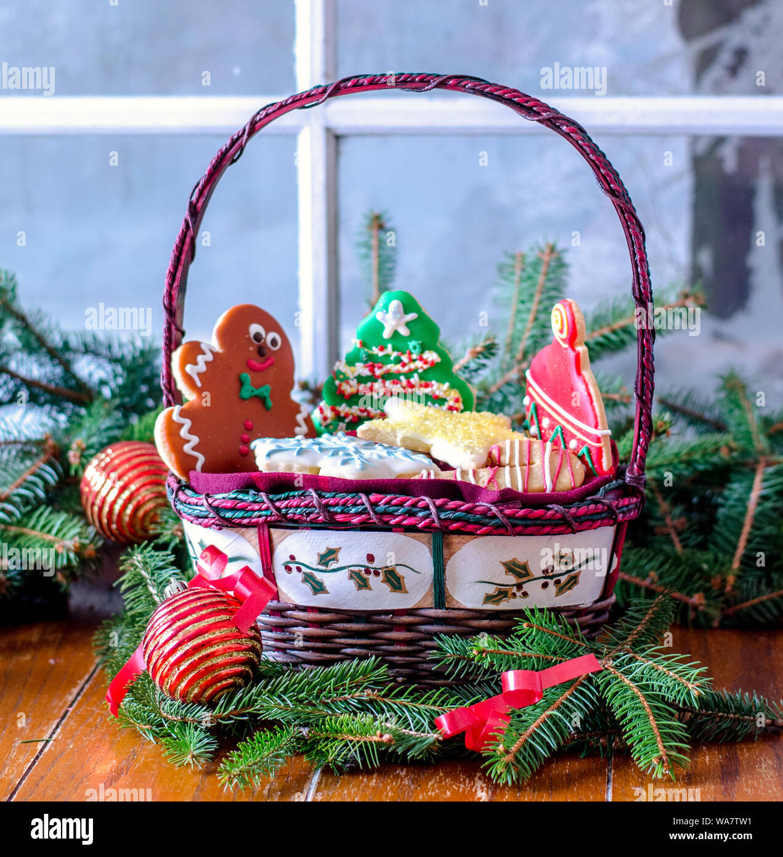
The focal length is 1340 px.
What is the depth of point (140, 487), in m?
0.791
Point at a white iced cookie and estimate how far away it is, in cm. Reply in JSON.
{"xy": [337, 457], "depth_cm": 70.3}
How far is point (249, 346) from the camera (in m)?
0.761
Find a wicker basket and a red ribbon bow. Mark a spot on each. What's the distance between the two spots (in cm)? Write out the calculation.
Wicker basket: at (401, 511), depth ~ 65.5 cm
Red ribbon bow: at (206, 579), depth ~ 69.2 cm
Difference across the image ~ 10.8 cm
Depth difference = 69.2 - 65.5 = 3.7 cm
Distance = sqrt(difference across the image**2 + depth difference**2) = sqrt(10.8**2 + 3.7**2) = 11.4 cm
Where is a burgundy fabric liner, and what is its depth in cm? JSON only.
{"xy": [389, 486], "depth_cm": 67.4}
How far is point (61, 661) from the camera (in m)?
0.772
